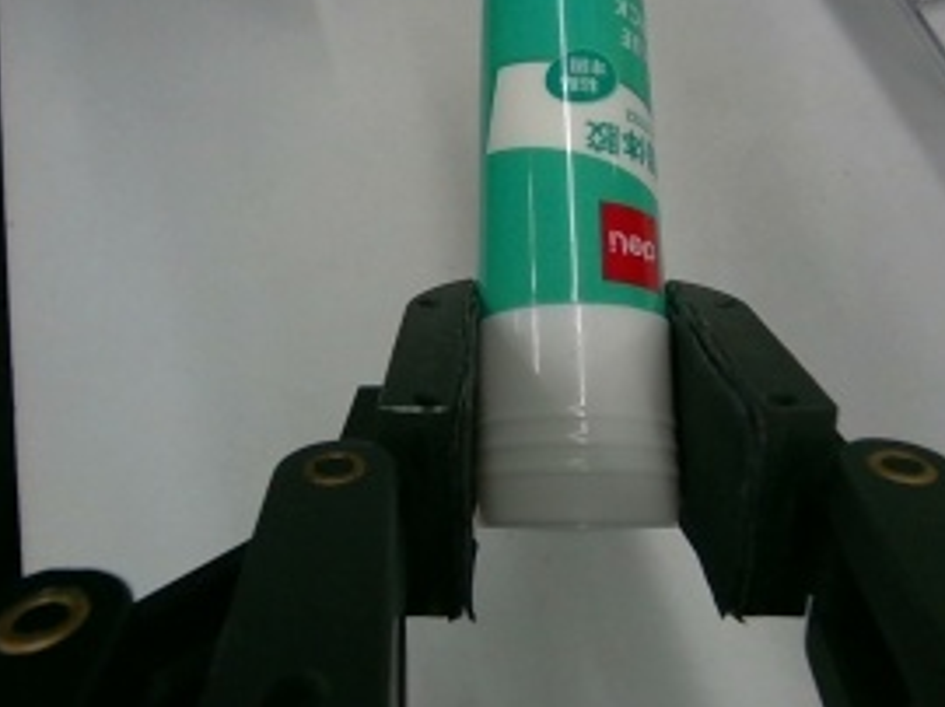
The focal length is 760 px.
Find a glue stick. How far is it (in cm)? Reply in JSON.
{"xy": [579, 463], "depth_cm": 7.6}
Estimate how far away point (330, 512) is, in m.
0.06
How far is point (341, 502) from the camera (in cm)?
6.3
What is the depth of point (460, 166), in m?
0.19
